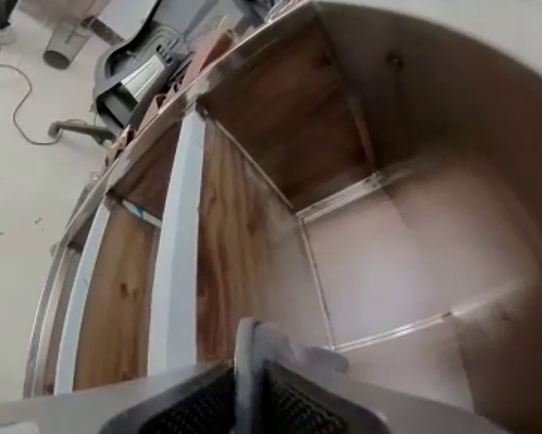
How much farther the surface at (348, 79) is than the surface at (275, 45) from the camera: 2.0 inches.
How much farther the shelf at (230, 224) is than the surface at (200, 209) from the camera: 1.9 inches.
How much farther the surface at (344, 349) is than the surface at (217, 169) from the camera: 3.2 inches.
The distance between the lens and the surface at (87, 376) is 9.6 inches.
A string stretched from the shelf at (230, 224) to the surface at (200, 209) would measure 2.2 inches.
Seen from the camera, the surface at (233, 224) lies at a depth of 11.8 inches.
Taking depth into account, the surface at (348, 79) and the surface at (275, 45) are 5.4 inches apart.
The vector from the surface at (87, 376) to the surface at (344, 349) has a length of 19.1 inches.
